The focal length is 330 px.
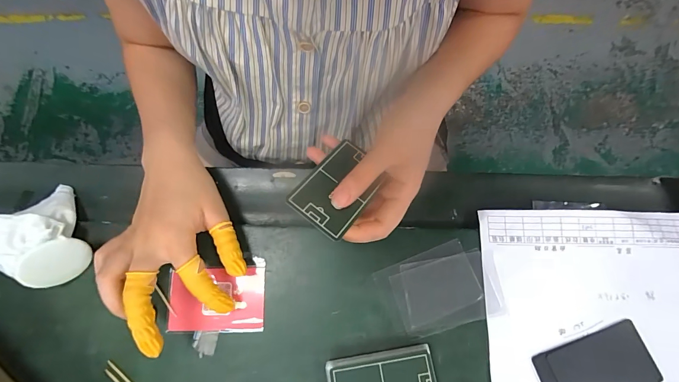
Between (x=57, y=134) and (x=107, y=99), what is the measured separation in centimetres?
19.9

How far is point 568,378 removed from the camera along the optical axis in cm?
28.7

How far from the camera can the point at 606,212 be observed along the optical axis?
12.38 inches

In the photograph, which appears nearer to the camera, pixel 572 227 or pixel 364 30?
pixel 364 30

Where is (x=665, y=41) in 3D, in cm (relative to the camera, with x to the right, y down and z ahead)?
(118.5, -54.2, 121.9)

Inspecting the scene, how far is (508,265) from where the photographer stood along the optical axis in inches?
12.18

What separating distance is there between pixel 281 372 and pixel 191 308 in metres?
0.101

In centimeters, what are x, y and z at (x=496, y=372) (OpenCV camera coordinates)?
(13.6, 15.6, 28.8)

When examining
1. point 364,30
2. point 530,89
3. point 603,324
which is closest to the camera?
point 364,30

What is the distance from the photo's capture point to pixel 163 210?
280 millimetres

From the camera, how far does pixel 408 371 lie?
0.278m

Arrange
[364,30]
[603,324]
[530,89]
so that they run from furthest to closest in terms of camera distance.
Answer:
[530,89] > [603,324] > [364,30]

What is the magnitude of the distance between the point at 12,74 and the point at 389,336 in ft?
5.301

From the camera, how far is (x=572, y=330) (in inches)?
11.64

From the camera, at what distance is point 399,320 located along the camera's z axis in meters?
0.301

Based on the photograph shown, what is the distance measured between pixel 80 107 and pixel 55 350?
3.862 ft

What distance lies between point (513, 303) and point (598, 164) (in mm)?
1124

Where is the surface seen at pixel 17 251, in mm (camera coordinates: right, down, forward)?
(-275, 51, 286)

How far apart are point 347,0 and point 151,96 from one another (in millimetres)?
236

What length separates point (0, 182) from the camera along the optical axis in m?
0.353

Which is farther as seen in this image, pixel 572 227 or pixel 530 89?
pixel 530 89

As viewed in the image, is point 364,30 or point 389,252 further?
point 389,252

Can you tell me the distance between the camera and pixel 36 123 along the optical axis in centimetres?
117.4
